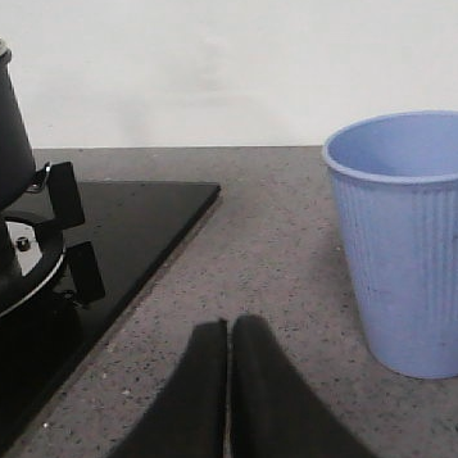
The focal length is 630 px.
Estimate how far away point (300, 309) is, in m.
0.352
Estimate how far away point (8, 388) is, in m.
0.318
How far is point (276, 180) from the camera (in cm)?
51.8
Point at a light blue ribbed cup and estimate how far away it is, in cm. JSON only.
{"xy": [425, 181], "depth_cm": 23.2}
